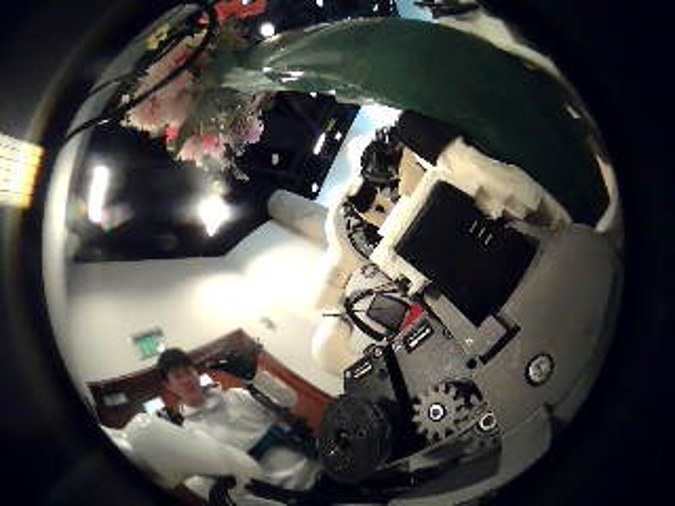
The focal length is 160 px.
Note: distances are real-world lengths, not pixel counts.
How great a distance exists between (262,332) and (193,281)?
1.14 meters

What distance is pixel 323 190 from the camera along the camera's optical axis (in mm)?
4033

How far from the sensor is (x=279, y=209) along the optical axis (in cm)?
274.1

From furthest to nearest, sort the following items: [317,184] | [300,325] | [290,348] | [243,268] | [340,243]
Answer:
[317,184], [243,268], [300,325], [290,348], [340,243]

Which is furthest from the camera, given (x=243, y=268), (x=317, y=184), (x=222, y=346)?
(x=317, y=184)

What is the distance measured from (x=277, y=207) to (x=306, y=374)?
257.7 cm

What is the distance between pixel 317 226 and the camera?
98.24 inches

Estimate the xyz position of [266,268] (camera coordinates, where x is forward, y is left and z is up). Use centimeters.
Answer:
(226.6, 98.1, -28.8)

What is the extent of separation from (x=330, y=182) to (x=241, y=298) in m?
3.41

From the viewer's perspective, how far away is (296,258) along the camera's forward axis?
2.53m

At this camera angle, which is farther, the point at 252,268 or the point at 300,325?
the point at 252,268

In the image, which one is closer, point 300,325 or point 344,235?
point 344,235

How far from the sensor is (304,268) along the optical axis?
2.42m

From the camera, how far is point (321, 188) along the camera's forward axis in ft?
13.29

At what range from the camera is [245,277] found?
2.04 metres

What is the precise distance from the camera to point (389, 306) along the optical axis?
2091 millimetres

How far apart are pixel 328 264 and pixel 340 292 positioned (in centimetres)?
7.7

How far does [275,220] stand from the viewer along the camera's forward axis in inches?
122.95

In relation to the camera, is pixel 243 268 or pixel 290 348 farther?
pixel 243 268

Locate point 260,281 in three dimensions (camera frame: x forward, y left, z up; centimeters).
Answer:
(207.6, 100.1, -44.4)

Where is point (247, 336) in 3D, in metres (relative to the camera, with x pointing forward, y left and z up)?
(1.358, 0.851, -0.872)

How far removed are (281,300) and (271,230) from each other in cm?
146.9

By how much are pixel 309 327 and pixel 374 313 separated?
3.015 ft
